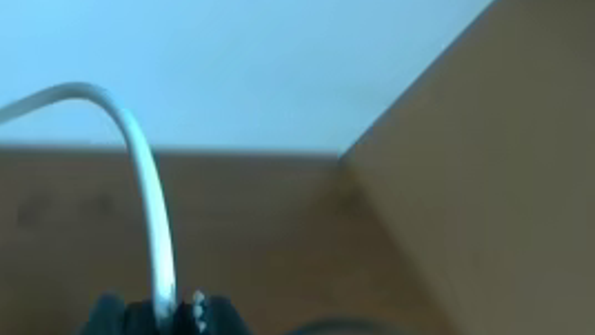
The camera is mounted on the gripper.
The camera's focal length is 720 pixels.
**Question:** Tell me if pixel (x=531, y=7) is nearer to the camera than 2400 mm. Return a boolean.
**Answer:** True

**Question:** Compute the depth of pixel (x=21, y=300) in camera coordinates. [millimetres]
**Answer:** About 615 mm.

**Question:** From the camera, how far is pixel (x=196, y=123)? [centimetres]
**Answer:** About 86.6 cm.

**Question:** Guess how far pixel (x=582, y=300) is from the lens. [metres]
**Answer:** About 0.917 m.

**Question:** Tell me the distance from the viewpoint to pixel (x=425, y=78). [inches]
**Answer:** About 40.8 in.

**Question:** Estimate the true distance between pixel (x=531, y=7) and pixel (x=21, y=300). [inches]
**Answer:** About 27.5 in.

